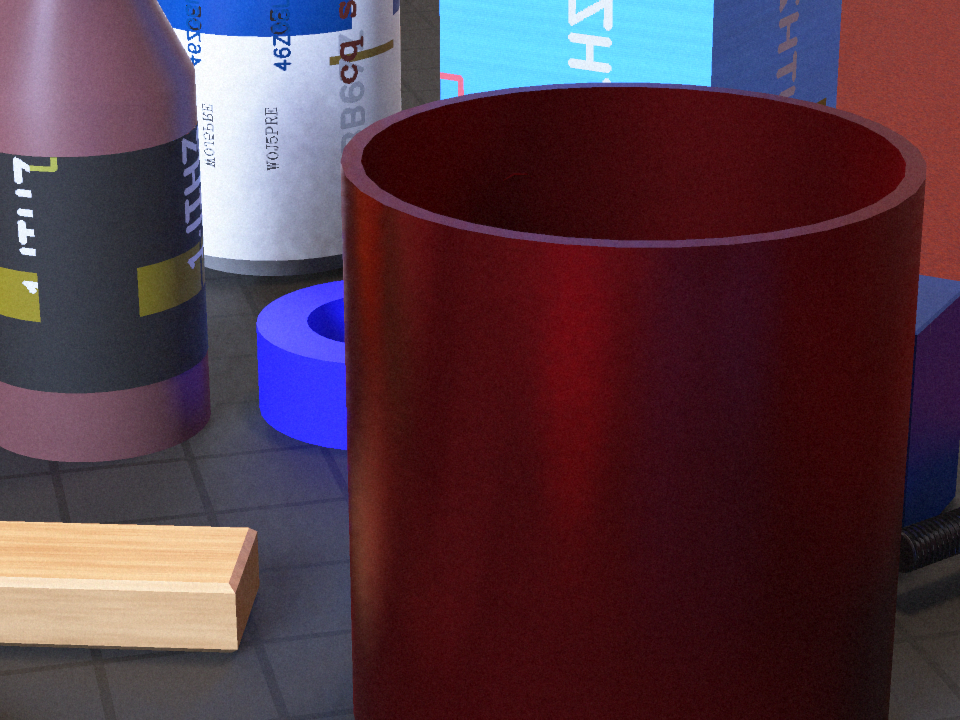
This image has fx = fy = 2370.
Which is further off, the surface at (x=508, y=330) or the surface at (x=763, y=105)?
surface at (x=763, y=105)

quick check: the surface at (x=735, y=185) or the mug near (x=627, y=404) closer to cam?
mug near (x=627, y=404)

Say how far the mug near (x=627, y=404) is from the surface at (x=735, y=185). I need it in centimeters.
8.2

